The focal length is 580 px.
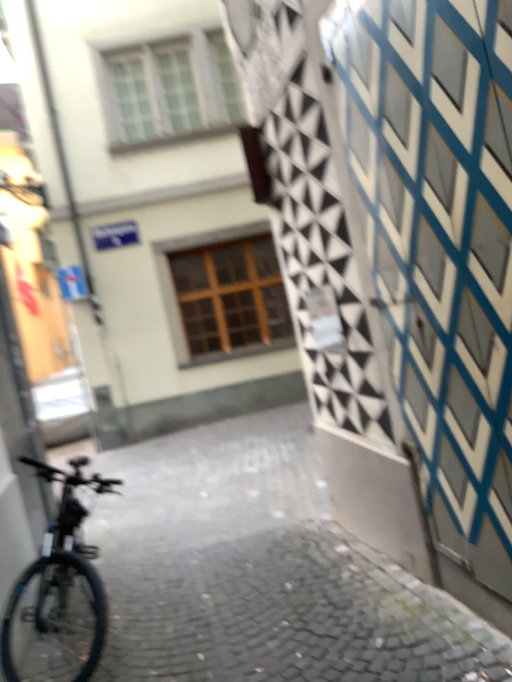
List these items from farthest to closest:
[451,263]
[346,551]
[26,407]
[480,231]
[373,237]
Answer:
[26,407] → [346,551] → [373,237] → [451,263] → [480,231]

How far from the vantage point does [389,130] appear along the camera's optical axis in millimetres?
2322

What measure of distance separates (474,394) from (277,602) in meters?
1.71

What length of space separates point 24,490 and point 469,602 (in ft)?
8.81

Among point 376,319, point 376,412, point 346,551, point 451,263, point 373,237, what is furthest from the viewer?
point 346,551

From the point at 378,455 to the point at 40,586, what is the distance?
72.5 inches

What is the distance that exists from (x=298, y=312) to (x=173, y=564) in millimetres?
1976

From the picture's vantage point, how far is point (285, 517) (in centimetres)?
447

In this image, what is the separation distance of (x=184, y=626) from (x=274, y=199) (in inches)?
106

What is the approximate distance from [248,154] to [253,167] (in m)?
0.12

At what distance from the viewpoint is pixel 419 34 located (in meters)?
1.97

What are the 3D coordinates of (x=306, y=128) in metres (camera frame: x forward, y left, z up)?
(3.18, -0.27, 1.17)

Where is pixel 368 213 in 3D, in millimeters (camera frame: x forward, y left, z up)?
(2674, -515, 584)

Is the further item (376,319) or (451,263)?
(376,319)

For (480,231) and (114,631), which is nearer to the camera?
(480,231)

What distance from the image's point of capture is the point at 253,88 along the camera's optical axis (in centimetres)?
388

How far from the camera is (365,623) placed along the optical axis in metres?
2.69

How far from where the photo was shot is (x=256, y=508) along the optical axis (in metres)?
4.81

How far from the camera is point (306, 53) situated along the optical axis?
2979mm

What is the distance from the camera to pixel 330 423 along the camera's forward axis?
3.82m

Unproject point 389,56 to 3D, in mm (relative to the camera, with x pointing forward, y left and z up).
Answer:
(2193, -503, 1078)

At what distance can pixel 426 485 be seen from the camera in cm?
273

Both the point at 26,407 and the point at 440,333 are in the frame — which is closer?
the point at 440,333
